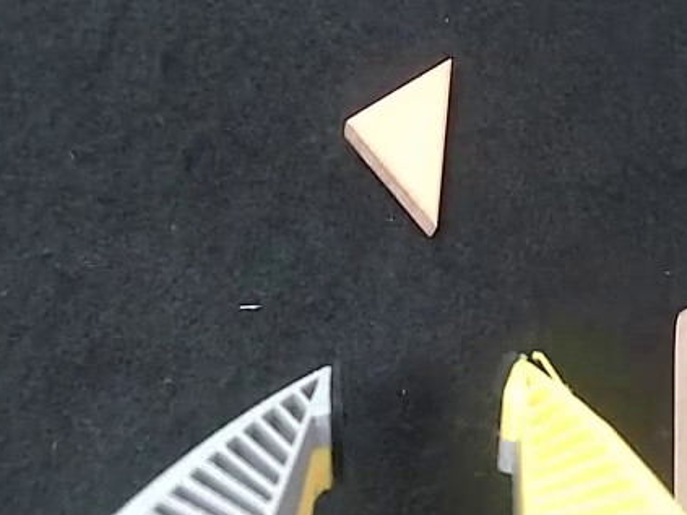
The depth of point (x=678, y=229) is 0.19 m.
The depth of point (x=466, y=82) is 0.20 m.
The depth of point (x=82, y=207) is 0.18 m.
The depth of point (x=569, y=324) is 0.18 m.
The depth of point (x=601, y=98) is 0.20 m.
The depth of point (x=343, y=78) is 0.20 m.
